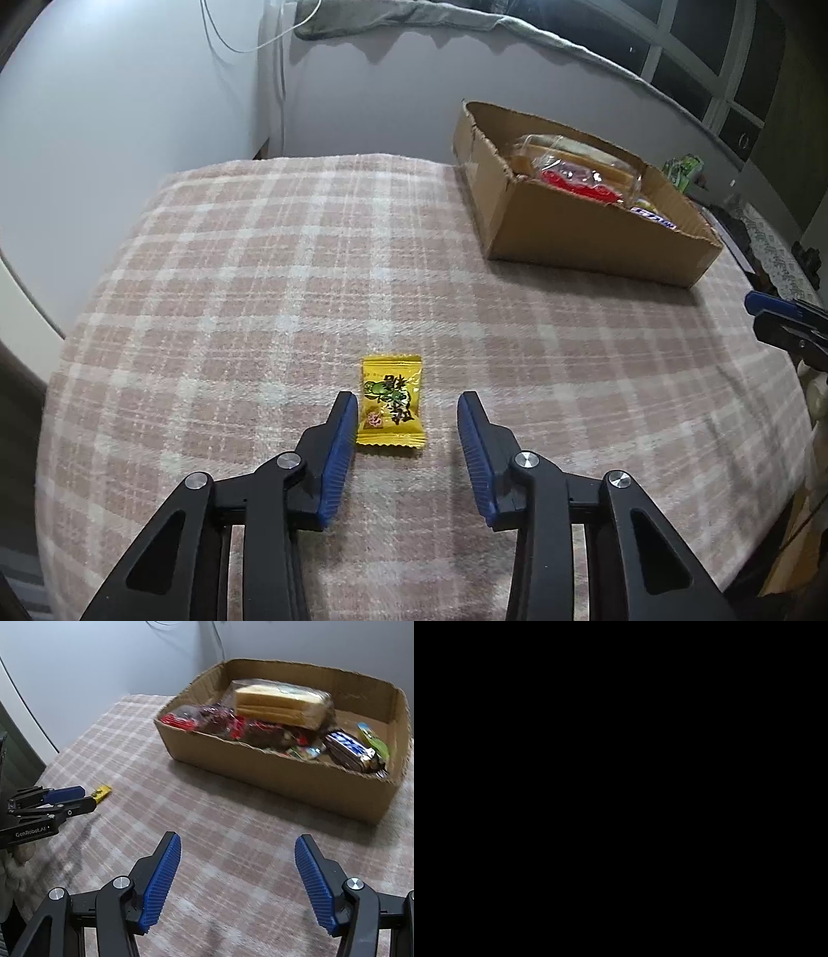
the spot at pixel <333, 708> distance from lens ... 25.3 cm
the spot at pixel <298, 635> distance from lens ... 52.2 cm
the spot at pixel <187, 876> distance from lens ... 19.1 cm
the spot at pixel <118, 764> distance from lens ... 32.5 cm
